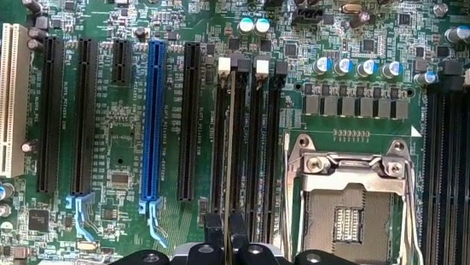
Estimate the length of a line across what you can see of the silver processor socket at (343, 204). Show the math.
Physical size ≈ 7.4 cm
Endpoints: (285, 199), (415, 211)
Apparent size = √((415 − 285)² + (211 − 199)²) = 131 px
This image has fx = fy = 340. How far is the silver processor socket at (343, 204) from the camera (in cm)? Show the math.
Distance = focal length × physical size / apparent size = 340 × 7.4 / 131 = 19.2 cm
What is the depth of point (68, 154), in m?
0.20
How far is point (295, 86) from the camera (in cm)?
19.7
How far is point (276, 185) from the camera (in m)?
0.19
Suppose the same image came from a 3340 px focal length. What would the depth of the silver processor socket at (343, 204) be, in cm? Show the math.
Distance = focal length × physical size / apparent size = 3340 × 7.4 / 131 = 188.7 cm
